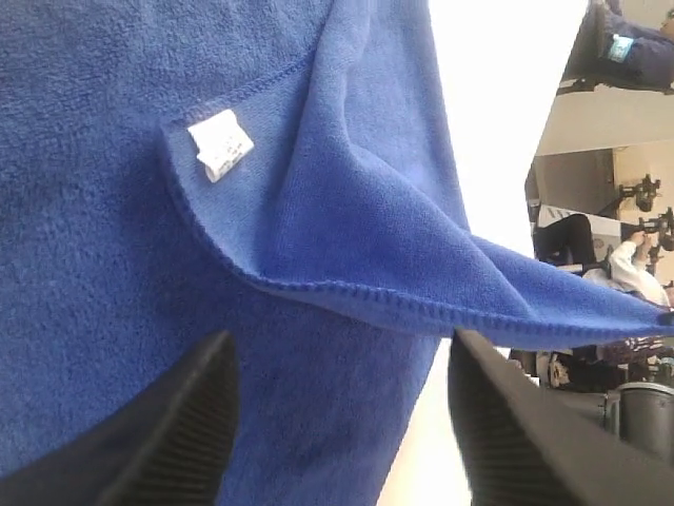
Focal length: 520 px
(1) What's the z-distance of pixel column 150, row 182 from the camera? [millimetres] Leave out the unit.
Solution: 166
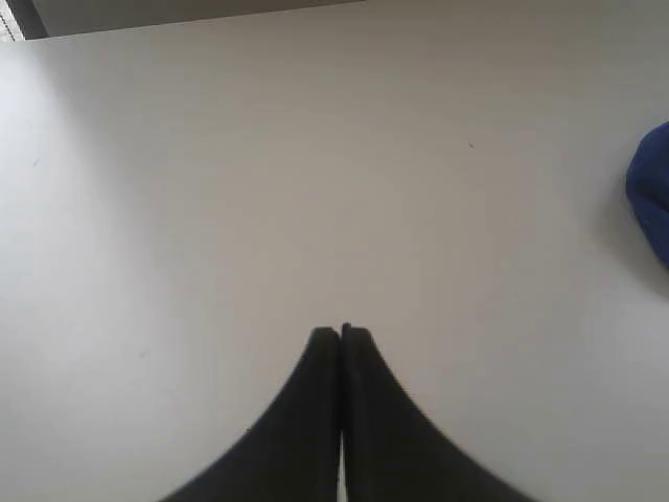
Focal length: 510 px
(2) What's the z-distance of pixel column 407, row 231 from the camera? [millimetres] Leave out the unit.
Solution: 324
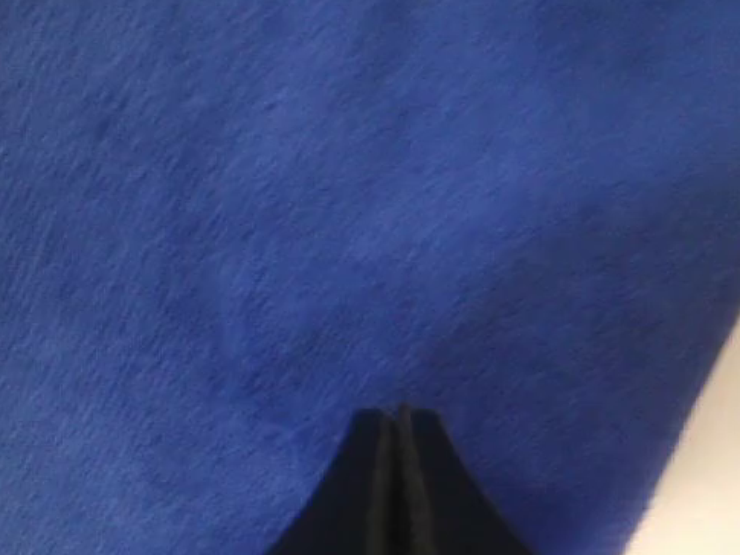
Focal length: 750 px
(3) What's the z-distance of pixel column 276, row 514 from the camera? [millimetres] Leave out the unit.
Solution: 132
